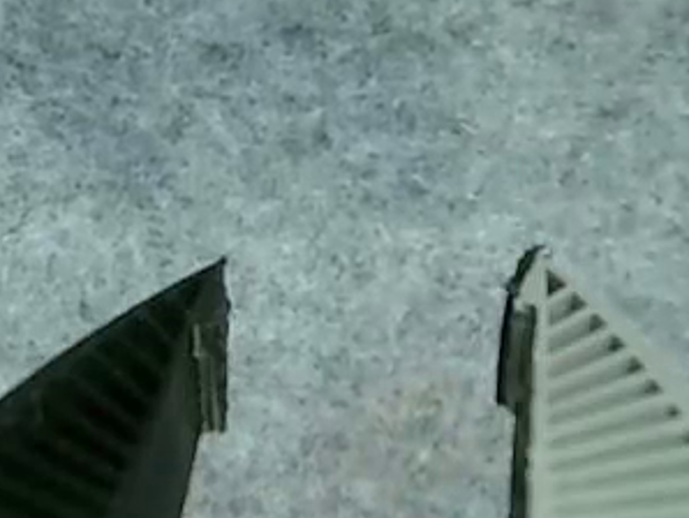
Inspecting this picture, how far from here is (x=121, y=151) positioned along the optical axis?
0.136m

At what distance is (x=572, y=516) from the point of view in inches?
3.60

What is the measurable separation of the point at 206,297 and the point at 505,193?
4.4cm

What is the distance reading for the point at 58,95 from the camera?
0.133 metres

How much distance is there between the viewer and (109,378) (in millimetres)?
110

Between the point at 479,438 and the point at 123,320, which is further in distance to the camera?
the point at 479,438

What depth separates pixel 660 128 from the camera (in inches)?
5.60

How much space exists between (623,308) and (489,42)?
0.136 feet

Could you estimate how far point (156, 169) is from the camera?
137mm

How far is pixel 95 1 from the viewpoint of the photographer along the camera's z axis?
13.0 cm

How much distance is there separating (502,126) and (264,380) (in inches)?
1.87

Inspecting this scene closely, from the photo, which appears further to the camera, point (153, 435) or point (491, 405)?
point (491, 405)

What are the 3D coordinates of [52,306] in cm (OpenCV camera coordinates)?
(-4.0, 0.7, 14.1)

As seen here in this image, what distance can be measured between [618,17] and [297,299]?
57 mm

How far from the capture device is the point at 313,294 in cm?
14.4

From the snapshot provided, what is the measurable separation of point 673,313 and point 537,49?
0.136 ft

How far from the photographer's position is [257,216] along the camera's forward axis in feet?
0.461

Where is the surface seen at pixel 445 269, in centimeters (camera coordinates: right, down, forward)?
(1.4, 0.1, 14.5)

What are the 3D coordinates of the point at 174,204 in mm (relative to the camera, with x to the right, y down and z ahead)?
(-23, -7, 139)

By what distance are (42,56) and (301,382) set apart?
0.186 ft
